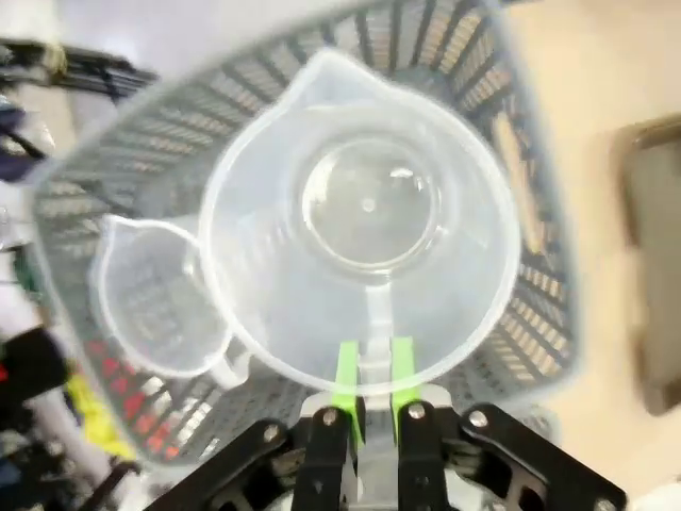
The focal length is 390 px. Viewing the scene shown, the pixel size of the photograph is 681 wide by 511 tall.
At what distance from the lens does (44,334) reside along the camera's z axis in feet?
3.40

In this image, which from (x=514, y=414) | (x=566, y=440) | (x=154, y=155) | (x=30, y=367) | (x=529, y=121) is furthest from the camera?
(x=30, y=367)

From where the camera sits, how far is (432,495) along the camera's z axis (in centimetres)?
7.2

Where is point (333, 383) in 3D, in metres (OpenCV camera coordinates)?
(-0.003, 0.039, 0.118)

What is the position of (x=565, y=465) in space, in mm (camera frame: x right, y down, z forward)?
(54, 50, 74)

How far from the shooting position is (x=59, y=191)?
213mm

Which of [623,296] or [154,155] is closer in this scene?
[154,155]

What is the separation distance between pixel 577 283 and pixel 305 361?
13.9 centimetres

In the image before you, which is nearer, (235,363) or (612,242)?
(235,363)

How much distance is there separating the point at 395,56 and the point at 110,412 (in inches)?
12.41

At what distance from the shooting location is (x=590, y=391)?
1.023 feet

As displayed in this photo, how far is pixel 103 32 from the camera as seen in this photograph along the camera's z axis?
1081 mm

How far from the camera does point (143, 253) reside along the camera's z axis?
0.23m

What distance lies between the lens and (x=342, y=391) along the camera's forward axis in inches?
4.64

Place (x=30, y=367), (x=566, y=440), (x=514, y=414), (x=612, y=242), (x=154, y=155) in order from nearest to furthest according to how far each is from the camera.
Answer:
(x=514, y=414) < (x=154, y=155) < (x=612, y=242) < (x=566, y=440) < (x=30, y=367)

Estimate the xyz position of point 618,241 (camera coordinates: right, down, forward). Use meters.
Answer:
(0.241, -0.018, 0.277)

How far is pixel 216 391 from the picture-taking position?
1.081ft

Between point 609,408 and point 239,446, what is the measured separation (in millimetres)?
387

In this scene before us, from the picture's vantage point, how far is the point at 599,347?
301 millimetres

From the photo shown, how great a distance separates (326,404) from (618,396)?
1.183 feet

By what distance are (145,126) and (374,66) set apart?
0.508 feet

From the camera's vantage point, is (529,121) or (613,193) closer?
(529,121)

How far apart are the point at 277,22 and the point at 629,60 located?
30.0cm
